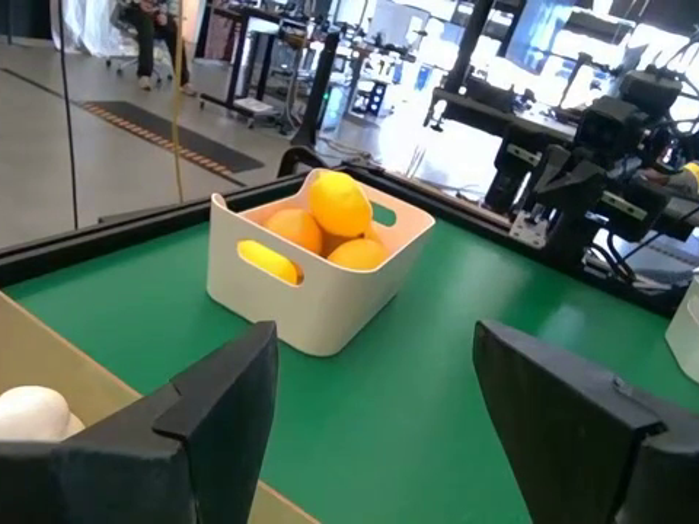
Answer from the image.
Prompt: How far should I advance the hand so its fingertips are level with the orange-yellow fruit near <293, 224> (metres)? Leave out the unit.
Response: 0.302

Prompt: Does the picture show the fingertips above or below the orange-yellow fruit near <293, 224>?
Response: below

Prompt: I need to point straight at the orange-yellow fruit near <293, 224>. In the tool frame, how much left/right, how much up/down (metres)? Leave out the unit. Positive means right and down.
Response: (-0.044, 0.051)

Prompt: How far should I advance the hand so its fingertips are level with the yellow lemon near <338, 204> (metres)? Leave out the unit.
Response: 0.311

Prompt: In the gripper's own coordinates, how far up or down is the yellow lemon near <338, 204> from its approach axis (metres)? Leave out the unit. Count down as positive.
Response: 0.035

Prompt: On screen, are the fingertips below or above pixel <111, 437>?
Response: above

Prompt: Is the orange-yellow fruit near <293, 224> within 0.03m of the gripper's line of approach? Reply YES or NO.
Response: NO

